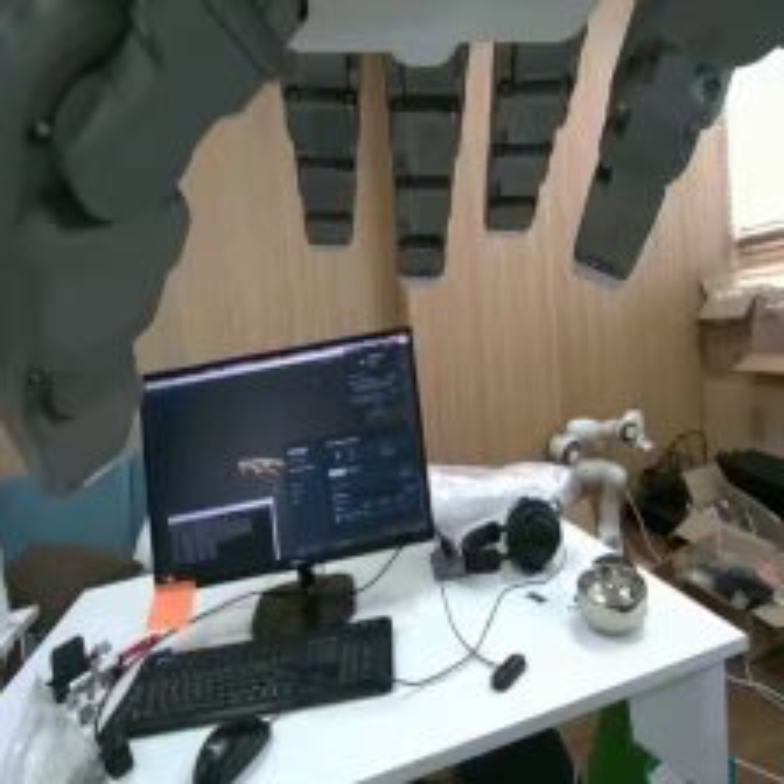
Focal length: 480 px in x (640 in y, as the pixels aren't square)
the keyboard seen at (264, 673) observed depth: 771 mm
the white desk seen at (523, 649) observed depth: 766 mm
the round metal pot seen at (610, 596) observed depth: 773 mm
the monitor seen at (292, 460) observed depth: 933 mm
